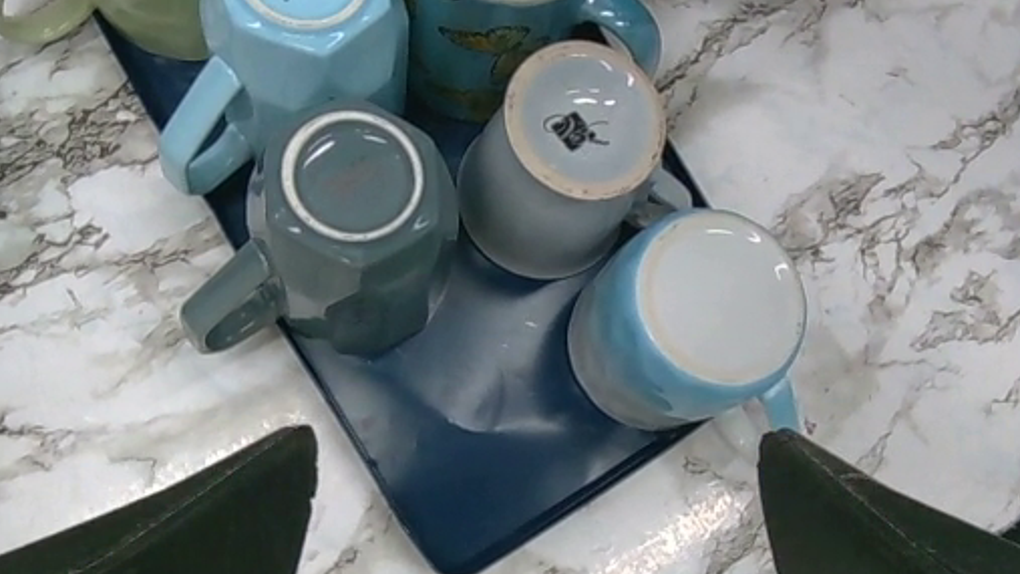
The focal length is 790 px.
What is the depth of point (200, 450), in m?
0.348
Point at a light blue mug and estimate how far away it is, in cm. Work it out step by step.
Pixel: (302, 1)
Opposite edges: (206, 35), (404, 85)
Span in the image = √((404 − 206)² + (85 − 35)²) = 204 px
Physical span ≈ 7.5 cm
Depth = focal length × physical span ÷ span in the image = 790 × 7.5 ÷ 204 = 29.0 cm
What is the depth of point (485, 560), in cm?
36.6
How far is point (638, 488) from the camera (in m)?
0.392
